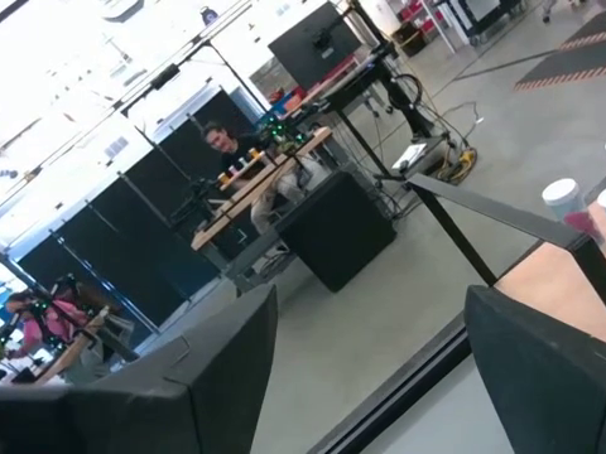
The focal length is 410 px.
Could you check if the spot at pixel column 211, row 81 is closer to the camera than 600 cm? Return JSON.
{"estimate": true}
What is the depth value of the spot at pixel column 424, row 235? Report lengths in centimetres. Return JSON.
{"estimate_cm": 238.0}
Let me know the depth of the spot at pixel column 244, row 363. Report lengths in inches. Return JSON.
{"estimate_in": 3.1}
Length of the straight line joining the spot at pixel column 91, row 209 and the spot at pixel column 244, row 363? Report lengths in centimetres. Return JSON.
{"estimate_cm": 365.6}
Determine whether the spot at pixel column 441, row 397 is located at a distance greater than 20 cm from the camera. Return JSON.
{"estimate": true}
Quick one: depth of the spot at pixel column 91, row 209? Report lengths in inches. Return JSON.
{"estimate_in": 131.6}
